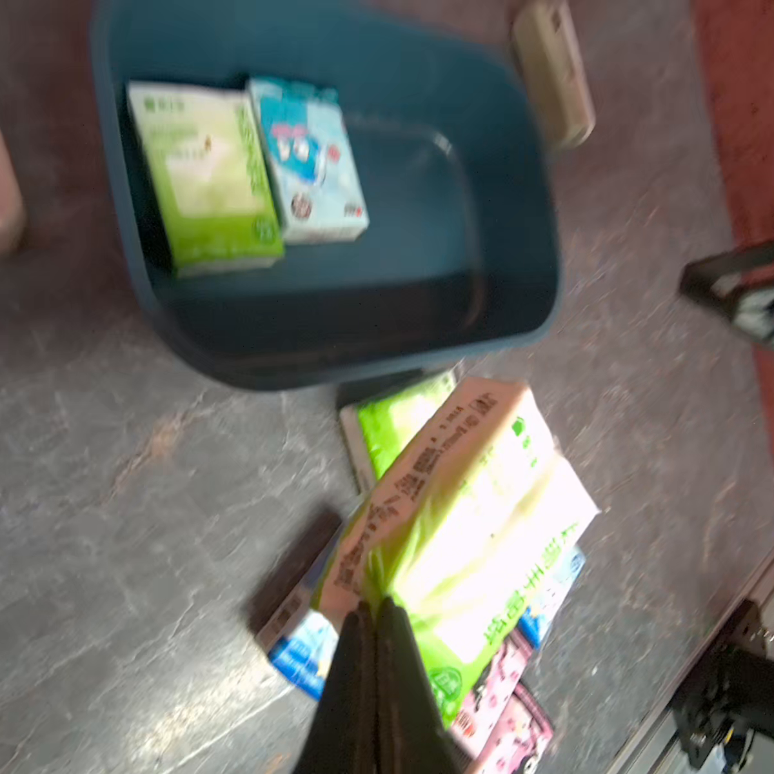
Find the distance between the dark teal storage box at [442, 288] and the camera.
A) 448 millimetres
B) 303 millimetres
B) 303 millimetres
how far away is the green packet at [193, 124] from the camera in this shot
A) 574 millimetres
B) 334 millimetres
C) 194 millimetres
C) 194 millimetres
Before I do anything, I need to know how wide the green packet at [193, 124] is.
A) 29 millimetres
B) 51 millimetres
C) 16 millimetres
B) 51 millimetres
